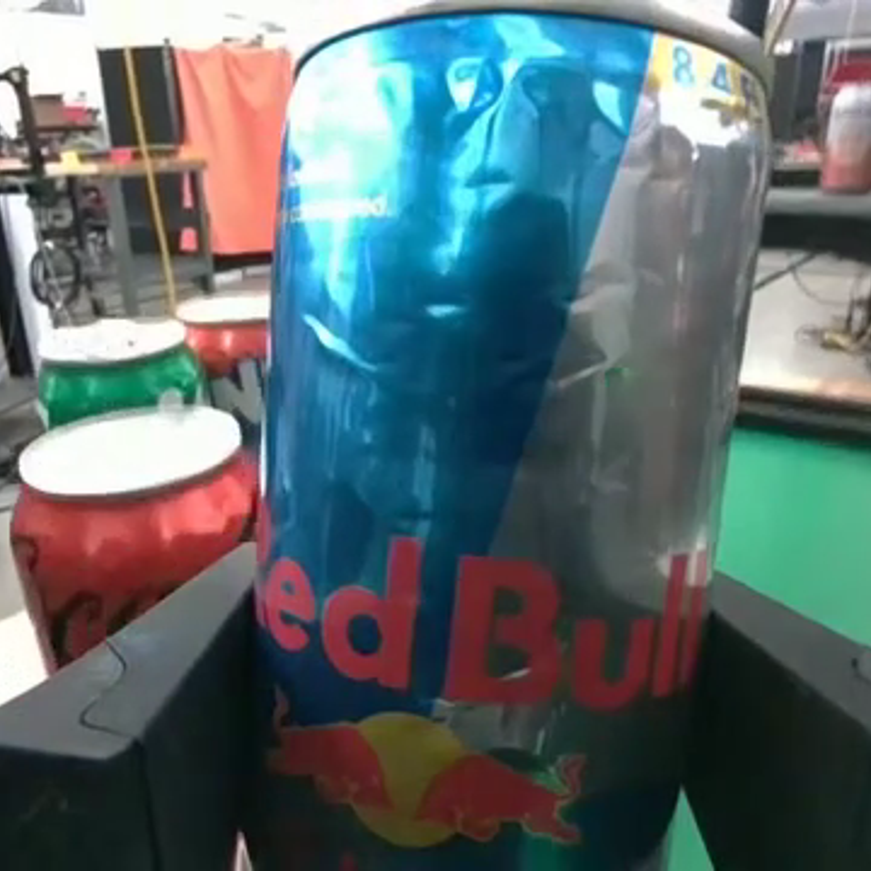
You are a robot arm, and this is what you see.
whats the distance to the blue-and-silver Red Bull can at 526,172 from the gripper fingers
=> The blue-and-silver Red Bull can at 526,172 is located 6 cm from the end effector's fingertips.
